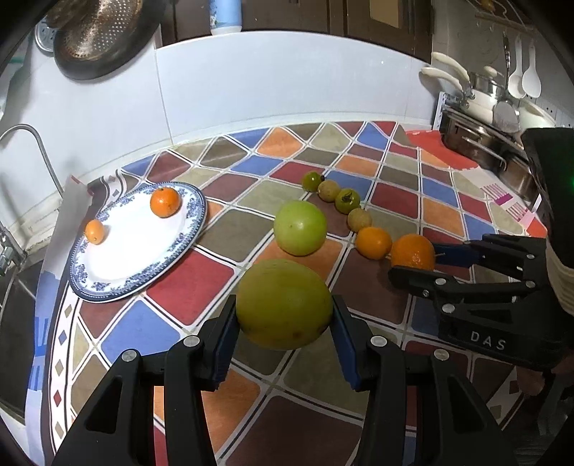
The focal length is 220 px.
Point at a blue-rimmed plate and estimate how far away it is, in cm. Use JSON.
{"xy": [140, 246], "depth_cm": 22.0}
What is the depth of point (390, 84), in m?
0.39
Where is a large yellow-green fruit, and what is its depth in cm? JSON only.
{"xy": [283, 304], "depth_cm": 9.1}
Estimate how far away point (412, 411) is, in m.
0.10
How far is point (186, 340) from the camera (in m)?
0.07
